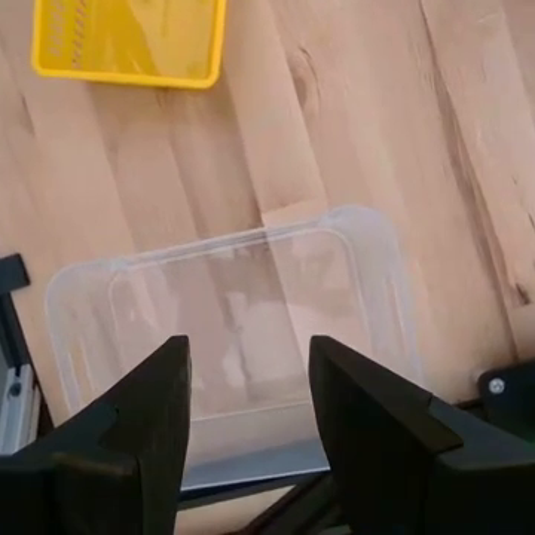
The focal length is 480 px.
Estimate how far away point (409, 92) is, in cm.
31.8
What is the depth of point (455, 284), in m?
0.326
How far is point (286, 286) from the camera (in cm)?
34.0
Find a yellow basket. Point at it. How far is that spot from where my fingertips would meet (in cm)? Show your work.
Where the fingertips would meet: pixel (256, 352), depth ≈ 10.9 cm
Yellow basket: pixel (119, 42), depth ≈ 33.6 cm
Forward = object depth - fingertip depth = 33.6 - 10.9 = 22.7 cm
Right of the fingertips ≈ -7.4 cm
Down from the fingertips ≈ -17.8 cm
Total distance = √(forward² + right² + down²) = √(22.7² + (-7.4)² + (-17.8)²) = 29.8 cm
